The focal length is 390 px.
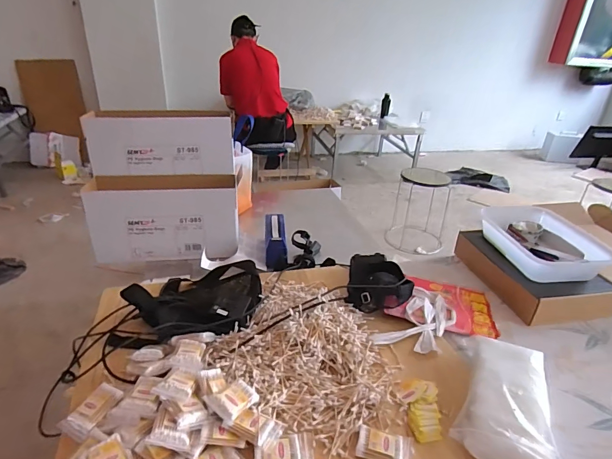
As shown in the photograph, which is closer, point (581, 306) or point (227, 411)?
point (227, 411)

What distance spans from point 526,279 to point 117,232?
3.794 ft

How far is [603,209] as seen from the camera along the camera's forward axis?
4.014 feet

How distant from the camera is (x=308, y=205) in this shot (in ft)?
5.317

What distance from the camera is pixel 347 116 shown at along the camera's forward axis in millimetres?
2812

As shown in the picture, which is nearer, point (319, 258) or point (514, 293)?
point (514, 293)

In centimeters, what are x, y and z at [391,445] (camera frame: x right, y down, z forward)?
(14.3, 36.1, 64.7)

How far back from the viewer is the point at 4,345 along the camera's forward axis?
147.7 centimetres

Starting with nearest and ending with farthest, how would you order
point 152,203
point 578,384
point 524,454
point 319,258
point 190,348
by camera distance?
point 524,454 < point 190,348 < point 578,384 < point 152,203 < point 319,258

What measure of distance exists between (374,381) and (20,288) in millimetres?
1757

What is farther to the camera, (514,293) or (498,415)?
(514,293)

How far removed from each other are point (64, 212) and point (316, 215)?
182.2cm

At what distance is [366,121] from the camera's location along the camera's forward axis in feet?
9.324

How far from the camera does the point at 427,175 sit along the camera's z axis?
6.854 feet

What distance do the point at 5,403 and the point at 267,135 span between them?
5.500 feet

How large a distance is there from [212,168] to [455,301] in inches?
32.32

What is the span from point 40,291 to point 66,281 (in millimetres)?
122

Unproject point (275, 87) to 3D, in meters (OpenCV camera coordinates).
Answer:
(-0.173, -0.811, 2.198)

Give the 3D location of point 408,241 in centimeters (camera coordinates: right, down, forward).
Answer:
(57.8, 6.9, 217.7)

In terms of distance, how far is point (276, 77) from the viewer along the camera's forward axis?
219.5cm

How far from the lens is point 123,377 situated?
29.19 inches

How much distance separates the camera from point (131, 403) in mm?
644

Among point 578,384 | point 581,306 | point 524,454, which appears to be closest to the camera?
point 524,454
